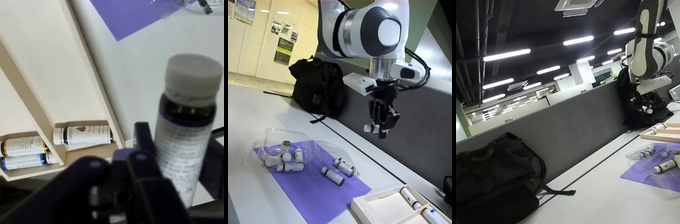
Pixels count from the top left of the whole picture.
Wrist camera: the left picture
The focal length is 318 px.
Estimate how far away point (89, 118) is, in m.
0.417
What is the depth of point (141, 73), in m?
0.374
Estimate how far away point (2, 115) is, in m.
0.402
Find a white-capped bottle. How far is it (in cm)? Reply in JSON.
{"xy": [188, 133], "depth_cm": 13.1}
